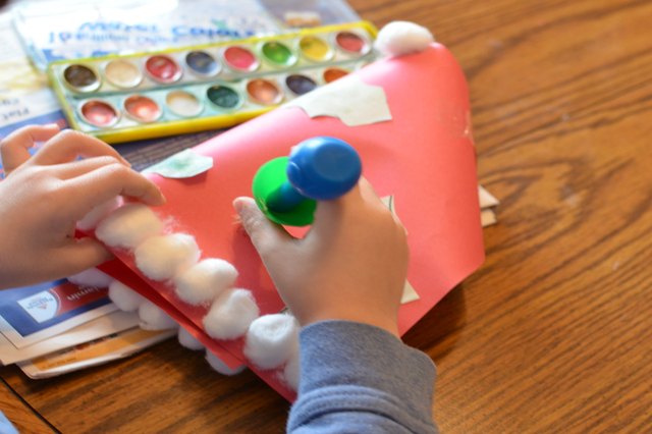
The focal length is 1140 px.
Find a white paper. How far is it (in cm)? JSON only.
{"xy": [348, 105], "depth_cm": 73.4}
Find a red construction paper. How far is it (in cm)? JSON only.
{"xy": [389, 166], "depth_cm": 71.3}
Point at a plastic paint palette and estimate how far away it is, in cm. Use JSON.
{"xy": [204, 83], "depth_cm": 78.9}
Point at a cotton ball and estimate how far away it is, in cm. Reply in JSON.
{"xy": [128, 226], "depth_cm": 62.3}
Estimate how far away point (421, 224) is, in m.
0.696
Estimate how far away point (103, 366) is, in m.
0.622
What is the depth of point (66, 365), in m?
0.613
